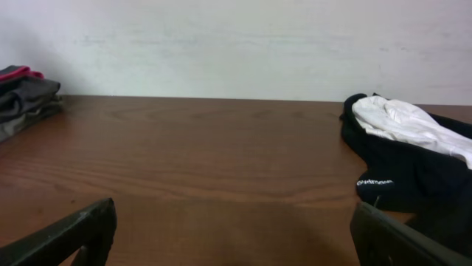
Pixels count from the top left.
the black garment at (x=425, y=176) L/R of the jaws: Right
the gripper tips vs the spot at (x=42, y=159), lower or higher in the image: Lower
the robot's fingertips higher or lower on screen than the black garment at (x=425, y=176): Lower
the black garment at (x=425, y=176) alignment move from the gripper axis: 0.25 metres to the right, 0.12 metres down
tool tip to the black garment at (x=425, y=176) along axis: 0.19 metres
